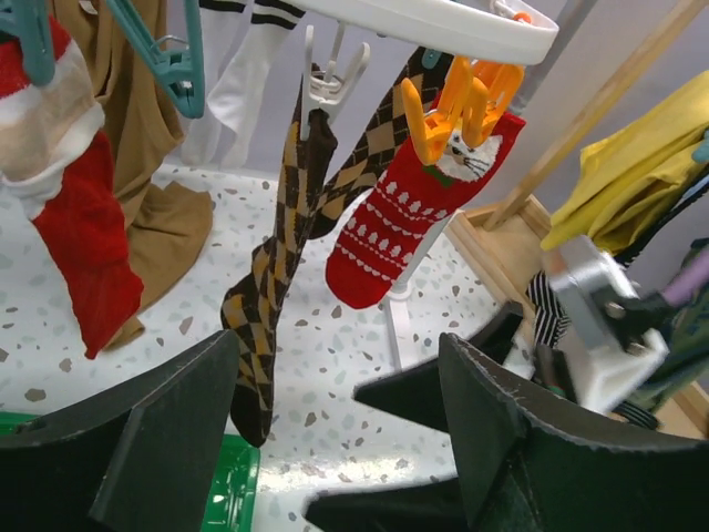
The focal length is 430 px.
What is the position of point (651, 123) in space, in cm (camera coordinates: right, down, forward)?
(38.6, -19.4, 56.7)

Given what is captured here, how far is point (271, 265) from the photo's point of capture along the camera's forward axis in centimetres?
26.6

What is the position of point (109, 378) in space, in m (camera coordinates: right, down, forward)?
(-0.286, 0.123, 0.484)

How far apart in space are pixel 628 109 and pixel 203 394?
2.897 feet

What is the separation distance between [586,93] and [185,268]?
0.690 meters

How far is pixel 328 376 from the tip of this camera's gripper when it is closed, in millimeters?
449

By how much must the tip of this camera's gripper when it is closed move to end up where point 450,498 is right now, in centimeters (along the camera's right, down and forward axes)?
(4.3, 6.4, 1.8)

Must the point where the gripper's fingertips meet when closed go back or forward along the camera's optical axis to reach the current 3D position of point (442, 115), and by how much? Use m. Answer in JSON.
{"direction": "forward", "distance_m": 0.057}

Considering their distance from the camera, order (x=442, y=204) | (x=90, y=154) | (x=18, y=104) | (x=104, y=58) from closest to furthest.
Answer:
(x=18, y=104) < (x=90, y=154) < (x=442, y=204) < (x=104, y=58)

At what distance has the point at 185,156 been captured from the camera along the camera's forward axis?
1.895 feet

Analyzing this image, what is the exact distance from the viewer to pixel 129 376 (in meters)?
0.493

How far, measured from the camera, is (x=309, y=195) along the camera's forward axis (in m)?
0.208

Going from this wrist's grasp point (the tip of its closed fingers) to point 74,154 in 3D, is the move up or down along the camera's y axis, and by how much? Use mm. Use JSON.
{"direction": "up", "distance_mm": 78}

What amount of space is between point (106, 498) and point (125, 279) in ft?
0.867

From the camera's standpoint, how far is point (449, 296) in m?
0.737

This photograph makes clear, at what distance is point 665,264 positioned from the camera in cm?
79.6

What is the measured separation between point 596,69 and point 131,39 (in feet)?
2.387

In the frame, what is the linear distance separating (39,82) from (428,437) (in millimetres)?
552

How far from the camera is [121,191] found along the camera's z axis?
55.9cm

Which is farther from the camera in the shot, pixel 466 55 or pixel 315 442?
pixel 315 442

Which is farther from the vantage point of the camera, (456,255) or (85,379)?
(456,255)

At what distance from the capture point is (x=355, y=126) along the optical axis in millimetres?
732

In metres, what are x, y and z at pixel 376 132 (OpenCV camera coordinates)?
(0.016, -0.154, 0.486)

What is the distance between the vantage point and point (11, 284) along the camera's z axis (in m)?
0.504

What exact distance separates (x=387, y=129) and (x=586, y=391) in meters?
0.368

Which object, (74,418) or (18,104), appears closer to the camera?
(74,418)

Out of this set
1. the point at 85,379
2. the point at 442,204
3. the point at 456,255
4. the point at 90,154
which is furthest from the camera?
the point at 456,255
